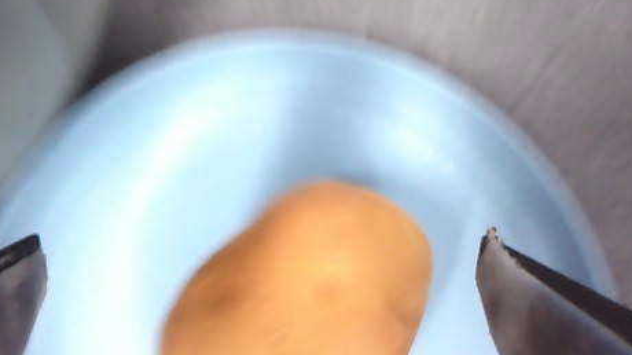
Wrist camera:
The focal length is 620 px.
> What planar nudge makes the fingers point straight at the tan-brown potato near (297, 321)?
0.9 cm right; 2.9 cm down
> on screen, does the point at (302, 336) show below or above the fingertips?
below
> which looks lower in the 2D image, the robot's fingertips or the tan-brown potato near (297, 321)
the tan-brown potato near (297, 321)
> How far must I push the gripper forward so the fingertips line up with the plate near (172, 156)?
9.4 cm
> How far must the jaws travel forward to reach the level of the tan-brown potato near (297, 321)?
1.5 cm
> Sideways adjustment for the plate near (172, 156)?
3.3 cm left
